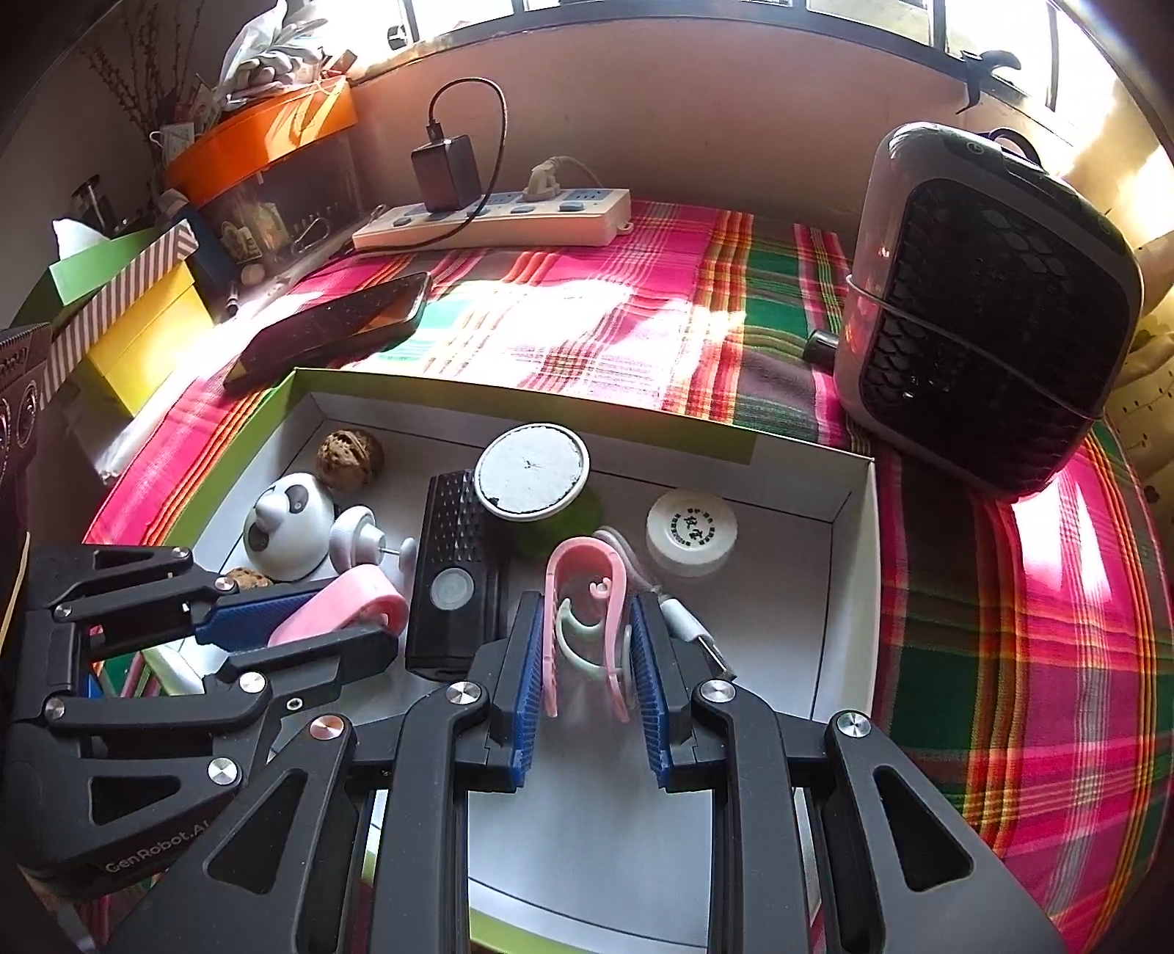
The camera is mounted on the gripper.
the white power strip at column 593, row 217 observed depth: 27 cm.
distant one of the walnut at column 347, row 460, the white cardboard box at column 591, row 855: The walnut.
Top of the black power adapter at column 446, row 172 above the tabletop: 9 cm.
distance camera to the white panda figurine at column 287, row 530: 14 cm.
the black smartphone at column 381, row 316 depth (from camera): 24 cm.
